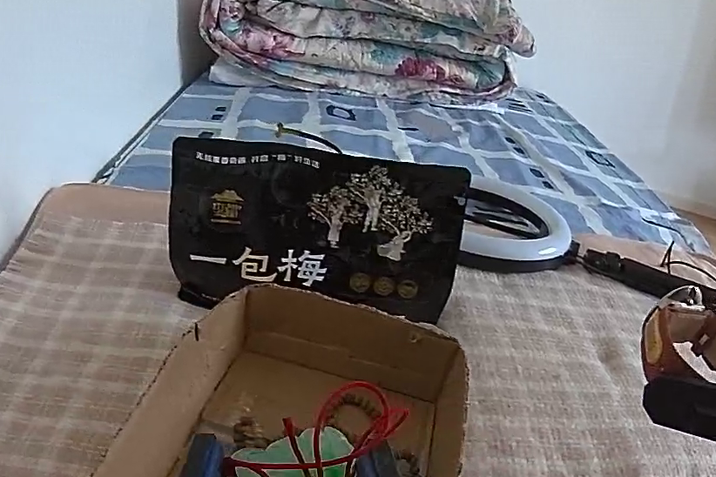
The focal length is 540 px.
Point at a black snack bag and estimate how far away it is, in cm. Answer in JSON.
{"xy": [354, 228], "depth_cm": 41.9}
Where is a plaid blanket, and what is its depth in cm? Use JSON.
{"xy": [552, 389], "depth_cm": 40.4}
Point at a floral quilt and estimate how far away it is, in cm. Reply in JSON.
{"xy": [354, 23], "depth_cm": 103.1}
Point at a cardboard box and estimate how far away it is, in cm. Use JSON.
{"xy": [272, 350], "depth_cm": 40.6}
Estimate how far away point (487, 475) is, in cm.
33.7
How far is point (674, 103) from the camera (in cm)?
143.4
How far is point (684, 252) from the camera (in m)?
0.645
